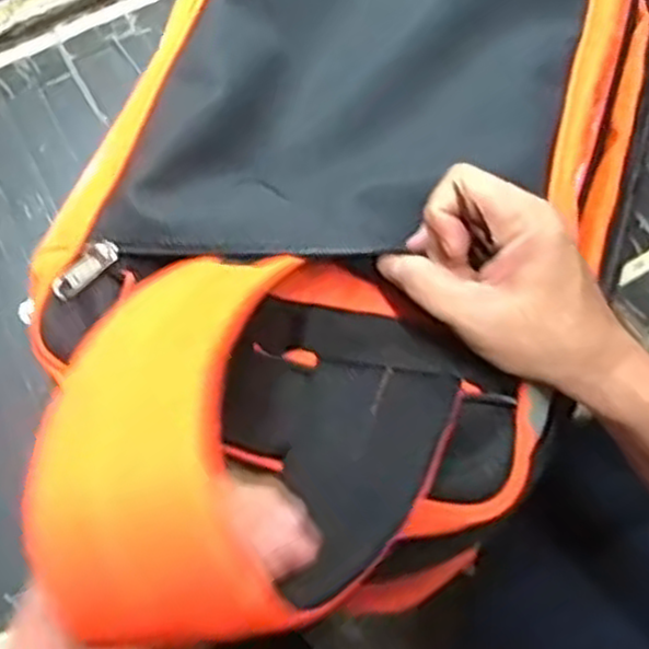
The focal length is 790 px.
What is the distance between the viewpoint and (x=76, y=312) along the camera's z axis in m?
0.42

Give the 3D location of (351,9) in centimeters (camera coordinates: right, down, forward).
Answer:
(2.0, -22.1, 52.9)

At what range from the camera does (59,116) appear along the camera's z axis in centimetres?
74.1

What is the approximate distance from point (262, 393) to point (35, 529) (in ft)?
0.59

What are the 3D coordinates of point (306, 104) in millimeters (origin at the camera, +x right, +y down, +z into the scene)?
(-11, -143, 495)

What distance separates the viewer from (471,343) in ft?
1.36

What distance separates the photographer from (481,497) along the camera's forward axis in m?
0.43

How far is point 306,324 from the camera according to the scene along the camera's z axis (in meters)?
0.47

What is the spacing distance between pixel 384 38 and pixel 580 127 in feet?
0.47

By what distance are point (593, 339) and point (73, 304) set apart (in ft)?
0.88

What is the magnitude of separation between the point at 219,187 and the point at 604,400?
232 millimetres

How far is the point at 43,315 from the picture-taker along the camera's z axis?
1.372 ft

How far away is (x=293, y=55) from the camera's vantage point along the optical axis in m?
0.51

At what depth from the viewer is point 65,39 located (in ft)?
2.57

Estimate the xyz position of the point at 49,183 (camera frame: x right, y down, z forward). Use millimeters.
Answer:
(-258, -132, 706)

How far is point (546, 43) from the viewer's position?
529mm
